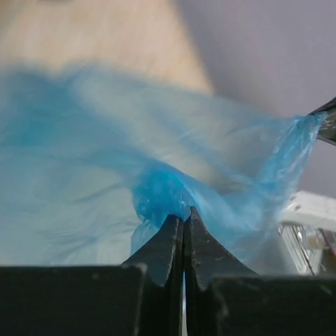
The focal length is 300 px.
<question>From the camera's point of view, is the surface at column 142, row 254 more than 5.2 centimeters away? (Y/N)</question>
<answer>Y.</answer>
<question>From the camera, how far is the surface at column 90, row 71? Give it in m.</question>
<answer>Approximately 0.512 meters.</answer>
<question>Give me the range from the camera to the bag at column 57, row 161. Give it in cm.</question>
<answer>Approximately 43.9 centimeters.</answer>
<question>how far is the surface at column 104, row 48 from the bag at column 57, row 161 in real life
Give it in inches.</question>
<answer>Approximately 9.4 inches.</answer>
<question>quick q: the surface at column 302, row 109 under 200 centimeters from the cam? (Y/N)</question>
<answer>Y.</answer>
